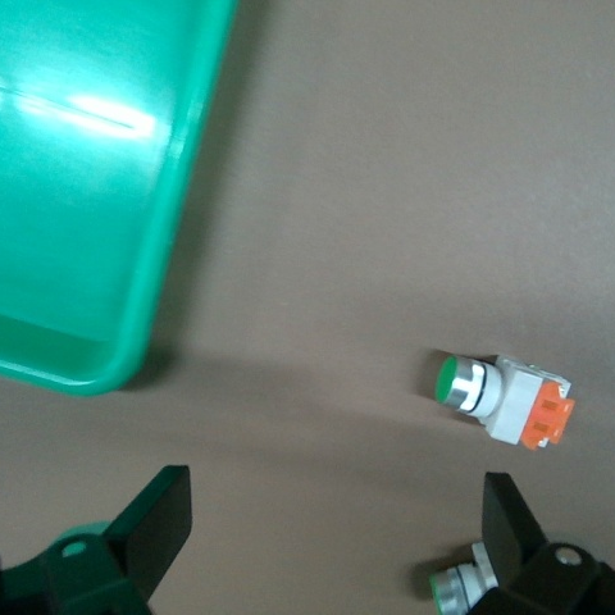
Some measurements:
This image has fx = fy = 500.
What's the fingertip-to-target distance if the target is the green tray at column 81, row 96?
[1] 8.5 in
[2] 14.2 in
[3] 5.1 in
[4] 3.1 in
1
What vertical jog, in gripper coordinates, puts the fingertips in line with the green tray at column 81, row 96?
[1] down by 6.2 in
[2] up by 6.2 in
2
